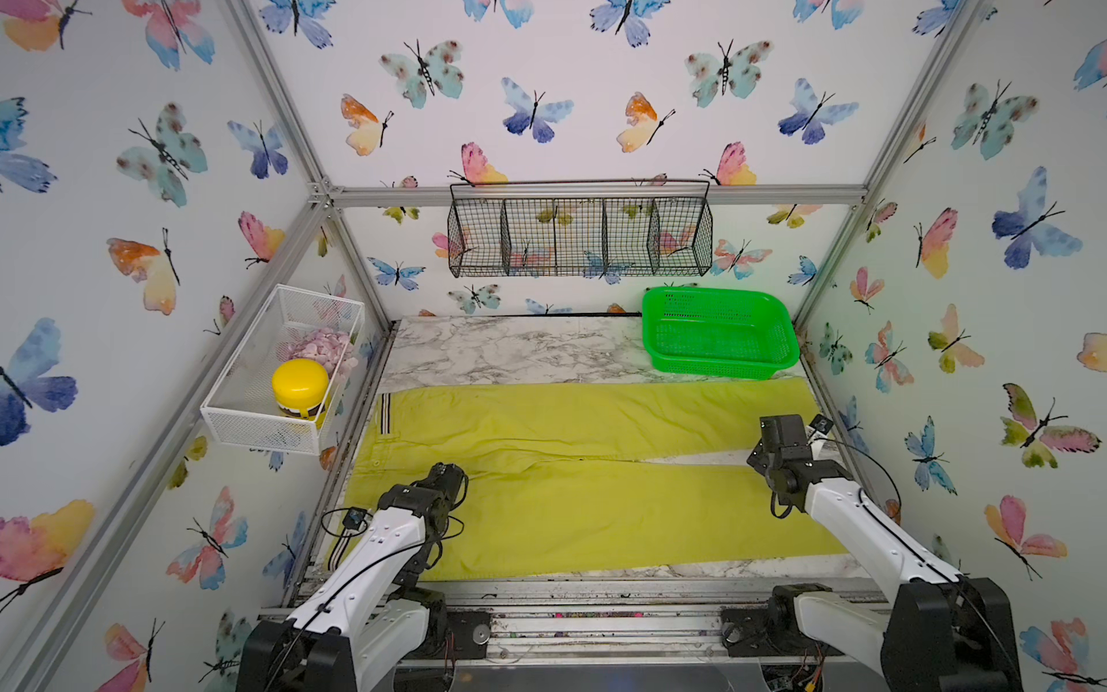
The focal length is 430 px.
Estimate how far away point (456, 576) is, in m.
0.81
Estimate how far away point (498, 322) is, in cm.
124.9
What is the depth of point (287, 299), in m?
0.77
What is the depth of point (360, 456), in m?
0.97
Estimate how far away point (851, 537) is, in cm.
52.5
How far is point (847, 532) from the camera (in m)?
0.53
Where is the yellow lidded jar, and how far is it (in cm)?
(300, 386), 64.2 cm
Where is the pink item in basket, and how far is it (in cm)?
(334, 349), 70.1 cm
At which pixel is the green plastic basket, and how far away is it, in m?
(720, 333), 1.215 m
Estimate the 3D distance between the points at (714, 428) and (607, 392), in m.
0.27
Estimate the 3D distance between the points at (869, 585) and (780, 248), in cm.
74.5
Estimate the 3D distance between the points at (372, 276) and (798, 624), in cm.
116.8
